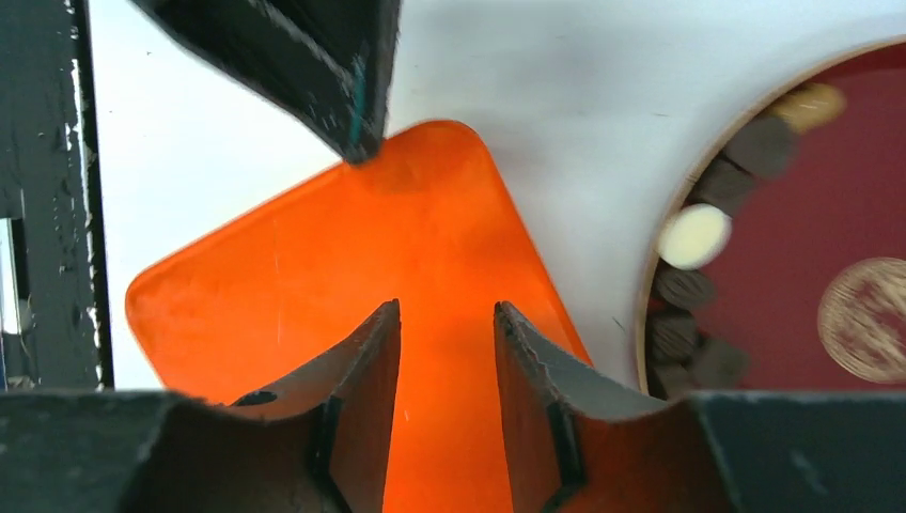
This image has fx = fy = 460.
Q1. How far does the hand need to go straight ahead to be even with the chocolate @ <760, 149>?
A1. 0.114 m

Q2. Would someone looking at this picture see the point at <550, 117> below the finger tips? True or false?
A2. False

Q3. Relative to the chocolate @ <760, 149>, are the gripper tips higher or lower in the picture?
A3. Lower

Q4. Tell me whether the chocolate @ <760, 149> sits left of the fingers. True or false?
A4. False

